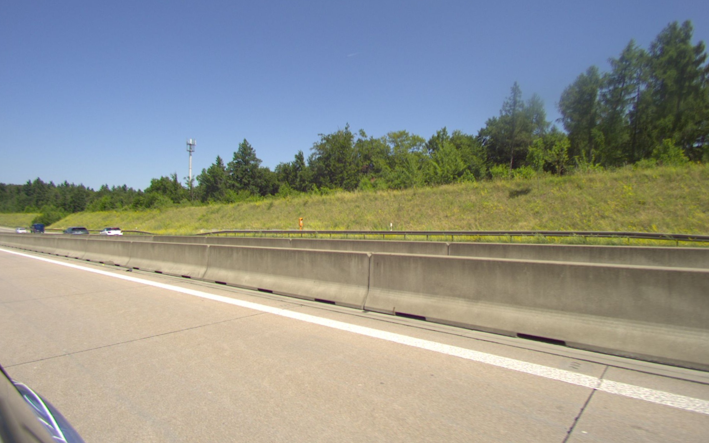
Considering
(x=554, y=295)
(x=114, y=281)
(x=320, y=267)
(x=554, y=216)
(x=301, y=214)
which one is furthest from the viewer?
(x=301, y=214)

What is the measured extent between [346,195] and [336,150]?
3045 cm

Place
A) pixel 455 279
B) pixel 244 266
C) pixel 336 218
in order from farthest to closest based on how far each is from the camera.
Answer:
1. pixel 336 218
2. pixel 244 266
3. pixel 455 279

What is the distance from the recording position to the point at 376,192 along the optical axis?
163ft

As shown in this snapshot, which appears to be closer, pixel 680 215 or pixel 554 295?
pixel 554 295

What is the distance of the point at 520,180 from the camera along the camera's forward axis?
110 ft

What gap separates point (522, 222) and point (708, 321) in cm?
2626

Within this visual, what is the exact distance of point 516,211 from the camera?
30444 mm

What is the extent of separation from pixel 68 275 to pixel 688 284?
15.7m

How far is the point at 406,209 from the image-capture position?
38138 millimetres

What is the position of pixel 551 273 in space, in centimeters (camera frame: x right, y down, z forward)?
(259, 67, 505)

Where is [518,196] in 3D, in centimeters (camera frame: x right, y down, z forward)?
(1373, -198, 3207)

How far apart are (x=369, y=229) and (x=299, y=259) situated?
26.6m

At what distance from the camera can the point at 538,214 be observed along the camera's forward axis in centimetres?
2892

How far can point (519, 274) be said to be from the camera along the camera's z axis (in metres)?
5.30

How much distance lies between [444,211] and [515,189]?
6.16 meters

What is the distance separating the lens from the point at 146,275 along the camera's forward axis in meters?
12.7

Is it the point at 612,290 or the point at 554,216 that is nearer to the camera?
the point at 612,290

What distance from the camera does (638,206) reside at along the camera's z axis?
25.1 m

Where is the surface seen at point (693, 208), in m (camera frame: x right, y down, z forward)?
(20.17, -0.75, 22.88)

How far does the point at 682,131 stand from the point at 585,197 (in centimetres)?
2571

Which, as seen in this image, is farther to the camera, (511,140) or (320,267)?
(511,140)

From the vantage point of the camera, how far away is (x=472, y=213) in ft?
107
